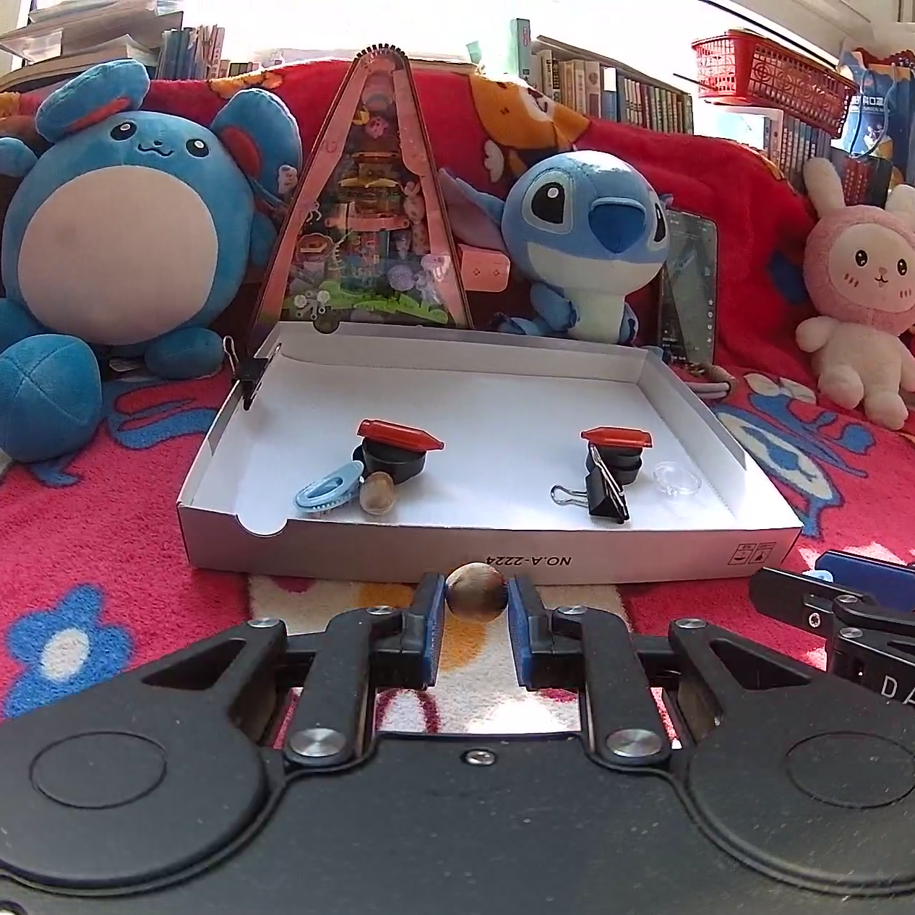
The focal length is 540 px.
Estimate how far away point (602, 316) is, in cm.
42.8
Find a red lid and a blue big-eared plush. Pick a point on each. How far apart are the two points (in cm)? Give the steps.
Red lid: at (396, 435), depth ~ 27.5 cm
Blue big-eared plush: at (131, 236), depth ~ 27.4 cm
Offset across the image ~ 22.3 cm
Depth offset = 27.5 - 27.4 = 0.1 cm
Total distance = sqrt(offset across the image**2 + depth offset**2) = sqrt(22.3**2 + 0.1**2) = 22.3 cm
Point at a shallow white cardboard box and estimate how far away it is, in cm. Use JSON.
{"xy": [509, 405], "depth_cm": 37.8}
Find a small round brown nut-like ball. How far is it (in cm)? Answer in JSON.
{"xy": [476, 588], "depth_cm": 14.1}
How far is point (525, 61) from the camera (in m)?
0.43
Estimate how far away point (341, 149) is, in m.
0.32
